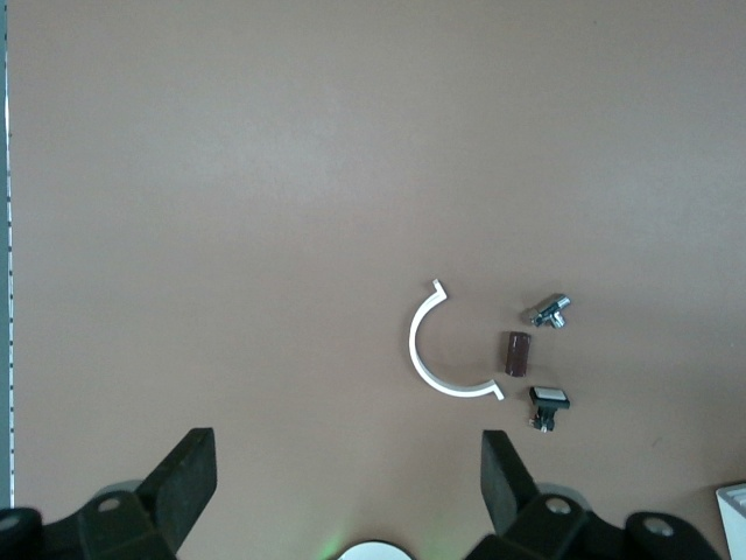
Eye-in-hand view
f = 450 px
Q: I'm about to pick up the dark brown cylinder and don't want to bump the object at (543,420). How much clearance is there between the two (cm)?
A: 3.0cm
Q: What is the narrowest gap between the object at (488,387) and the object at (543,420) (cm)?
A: 4.3cm
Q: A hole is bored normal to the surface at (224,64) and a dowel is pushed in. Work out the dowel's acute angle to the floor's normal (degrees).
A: 0°
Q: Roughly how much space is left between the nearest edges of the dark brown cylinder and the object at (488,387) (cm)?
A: 2.2cm
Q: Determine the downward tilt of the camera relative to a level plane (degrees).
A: 80°
